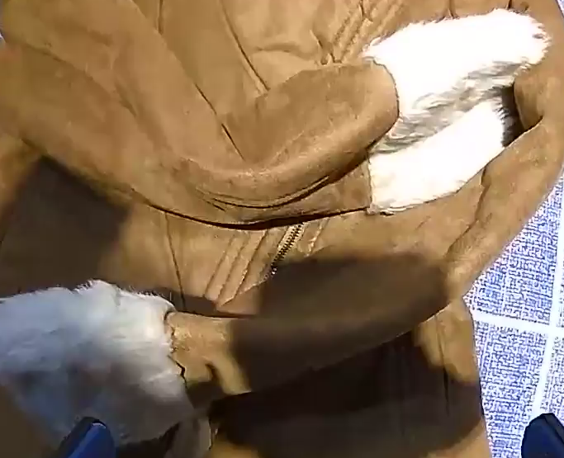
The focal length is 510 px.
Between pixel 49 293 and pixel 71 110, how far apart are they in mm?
137

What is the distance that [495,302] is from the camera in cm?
34.4

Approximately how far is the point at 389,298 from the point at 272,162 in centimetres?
8.9

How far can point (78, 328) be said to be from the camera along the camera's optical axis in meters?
0.214

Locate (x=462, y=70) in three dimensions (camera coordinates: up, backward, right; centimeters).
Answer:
(8.4, -24.6, 9.2)

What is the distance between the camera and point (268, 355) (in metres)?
0.220

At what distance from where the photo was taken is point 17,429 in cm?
31.0

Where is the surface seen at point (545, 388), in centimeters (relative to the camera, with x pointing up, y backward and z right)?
(-11.6, -32.9, 19.5)

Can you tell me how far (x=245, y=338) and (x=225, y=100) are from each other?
0.197 meters

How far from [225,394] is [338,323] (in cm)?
6.7

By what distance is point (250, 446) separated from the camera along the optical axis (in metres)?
0.293

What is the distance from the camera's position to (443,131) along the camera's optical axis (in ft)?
0.972

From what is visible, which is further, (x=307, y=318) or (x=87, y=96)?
(x=87, y=96)

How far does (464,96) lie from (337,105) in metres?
0.076

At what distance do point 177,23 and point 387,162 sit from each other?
0.665 ft

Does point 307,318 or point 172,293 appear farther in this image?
point 172,293

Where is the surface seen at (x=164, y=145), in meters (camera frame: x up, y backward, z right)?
(0.044, -0.261, -0.062)

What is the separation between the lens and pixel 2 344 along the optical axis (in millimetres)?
214

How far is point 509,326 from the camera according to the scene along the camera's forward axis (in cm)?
34.0

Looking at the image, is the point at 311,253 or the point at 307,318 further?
the point at 311,253

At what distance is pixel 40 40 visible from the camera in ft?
0.985
